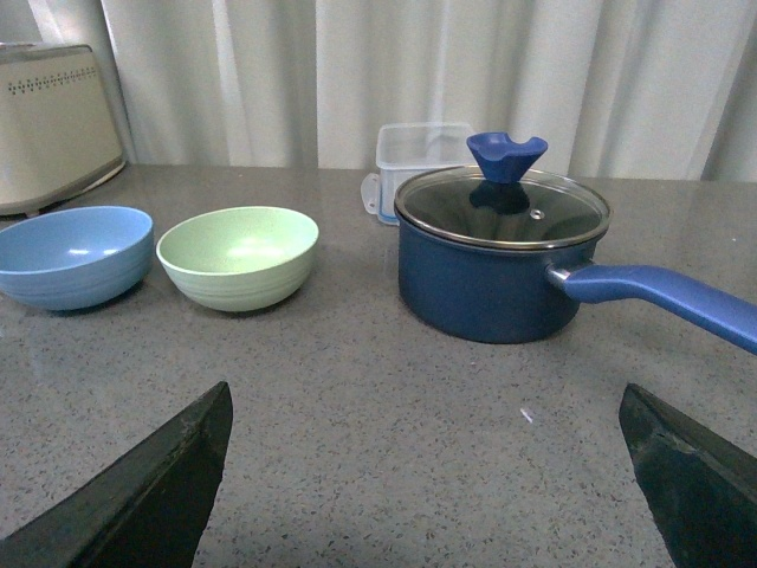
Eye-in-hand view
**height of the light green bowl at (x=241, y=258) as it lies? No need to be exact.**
Approx. 56 millimeters

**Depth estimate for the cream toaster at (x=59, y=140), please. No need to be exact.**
Approx. 606 millimeters

